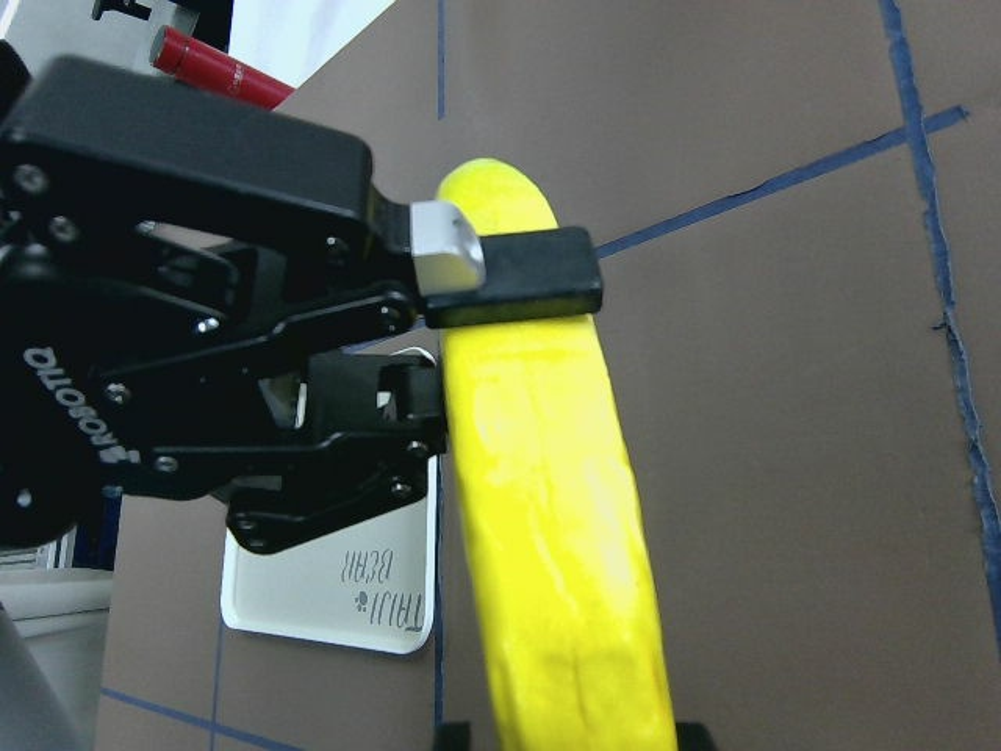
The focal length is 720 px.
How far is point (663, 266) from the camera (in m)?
0.50
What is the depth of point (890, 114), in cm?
40.4
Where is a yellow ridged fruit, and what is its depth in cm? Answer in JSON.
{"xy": [548, 488], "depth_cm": 14.2}
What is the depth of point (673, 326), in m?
0.48
